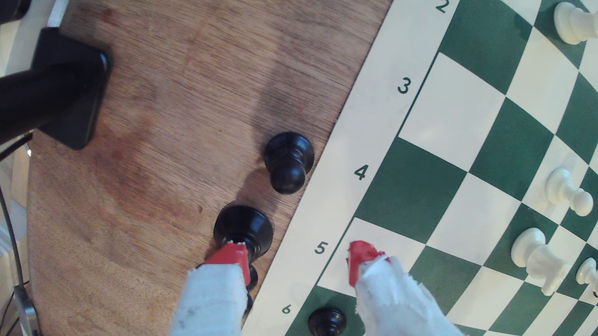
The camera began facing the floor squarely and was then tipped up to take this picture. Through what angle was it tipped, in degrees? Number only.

19

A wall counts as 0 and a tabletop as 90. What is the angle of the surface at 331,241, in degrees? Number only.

89

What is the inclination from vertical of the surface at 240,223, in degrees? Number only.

28

